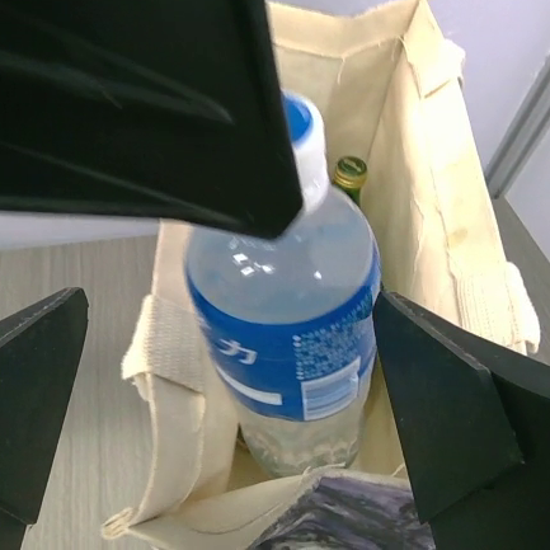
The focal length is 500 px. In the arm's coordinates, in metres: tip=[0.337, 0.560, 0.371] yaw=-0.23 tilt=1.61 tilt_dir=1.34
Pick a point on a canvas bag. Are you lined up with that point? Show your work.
Canvas bag: pixel (380, 70)
Where the gripper would land if lowered straight down: (227, 304)
Error right in the picture ≈ 0.122 m
Error up in the picture ≈ 0.283 m
Picture right, in the arm's axes = (cos(yaw), sin(yaw)) = (cos(-0.23), sin(-0.23)) = (0.974, -0.228)
Picture up, in the arm's axes = (-sin(yaw), cos(yaw)) = (0.228, 0.974)
Move = error right × picture right + error up × picture up = 0.122 × (0.974, -0.228) + 0.283 × (0.228, 0.974) = (0.183, 0.248) m
Target = tip + move = (0.337, 0.560) + (0.183, 0.248) = (0.520, 0.808) m
Distance to move = √(0.183² + 0.248²) = 0.308 m
Lined up (within 0.02 m)? 0.308 ≥ 0.02, so no
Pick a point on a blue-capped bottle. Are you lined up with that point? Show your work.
Blue-capped bottle: pixel (283, 305)
Where the gripper would land if lowered straight down: (227, 304)
Error right in the picture ≈ 0.014 m
Error up in the picture ≈ -0.009 m
Picture right, in the arm's axes = (cos(yaw), sin(yaw)) = (cos(-0.23), sin(-0.23)) = (0.974, -0.228)
Picture up, in the arm's axes = (-sin(yaw), cos(yaw)) = (0.228, 0.974)
Move = error right × picture right + error up × picture up = 0.014 × (0.974, -0.228) + (-0.009) × (0.228, 0.974) = (0.012, -0.012) m
Target = tip + move = (0.337, 0.560) + (0.012, -0.012) = (0.349, 0.548) m
Distance to move = √(0.012² + (-0.012)²) = 0.017 m
Lined up (within 0.02 m)? 0.017 < 0.02, so yes
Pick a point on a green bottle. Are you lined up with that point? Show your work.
Green bottle: pixel (352, 169)
Where the gripper would land if lowered straight down: (227, 304)
Error right in the picture ≈ 0.110 m
Error up in the picture ≈ 0.242 m
Picture right, in the arm's axes = (cos(yaw), sin(yaw)) = (cos(-0.23), sin(-0.23)) = (0.974, -0.228)
Picture up, in the arm's axes = (-sin(yaw), cos(yaw)) = (0.228, 0.974)
Move = error right × picture right + error up × picture up = 0.110 × (0.974, -0.228) + 0.242 × (0.228, 0.974) = (0.162, 0.211) m
Target = tip + move = (0.337, 0.560) + (0.162, 0.211) = (0.499, 0.771) m
Distance to move = √(0.162² + 0.211²) = 0.266 m
Lined up (within 0.02 m)? 0.266 ≥ 0.02, so no
